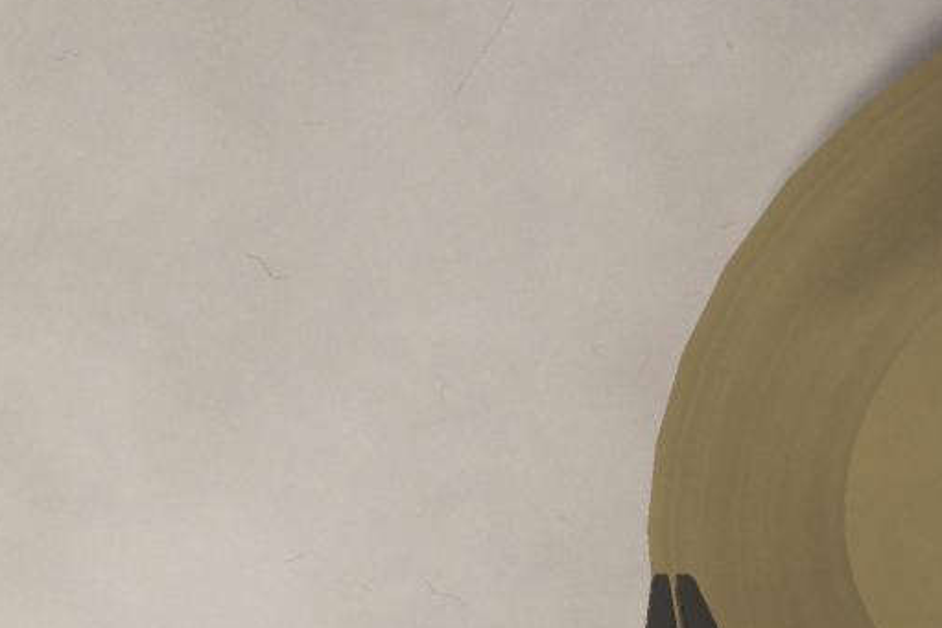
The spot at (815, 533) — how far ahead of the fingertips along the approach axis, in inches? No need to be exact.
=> 2 in from the fingertips.
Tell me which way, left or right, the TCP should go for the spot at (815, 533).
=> I'd say right.
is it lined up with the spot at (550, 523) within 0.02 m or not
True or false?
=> False
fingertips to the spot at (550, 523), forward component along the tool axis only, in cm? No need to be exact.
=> The spot at (550, 523): 6 cm.
